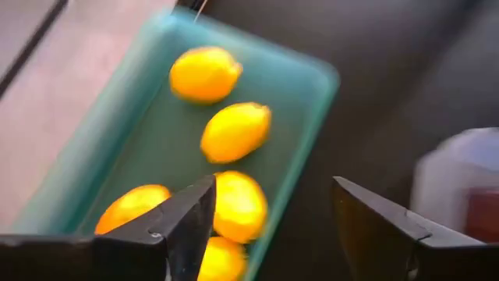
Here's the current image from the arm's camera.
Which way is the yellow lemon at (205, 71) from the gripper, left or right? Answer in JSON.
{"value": "left"}

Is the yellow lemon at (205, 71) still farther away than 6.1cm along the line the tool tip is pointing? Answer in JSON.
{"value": true}

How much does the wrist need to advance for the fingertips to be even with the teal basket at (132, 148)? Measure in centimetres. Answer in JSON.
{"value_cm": 14}

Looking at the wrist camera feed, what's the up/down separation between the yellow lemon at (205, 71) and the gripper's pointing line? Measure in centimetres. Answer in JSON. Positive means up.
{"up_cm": 4}

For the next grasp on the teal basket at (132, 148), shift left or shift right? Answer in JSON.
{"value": "left"}

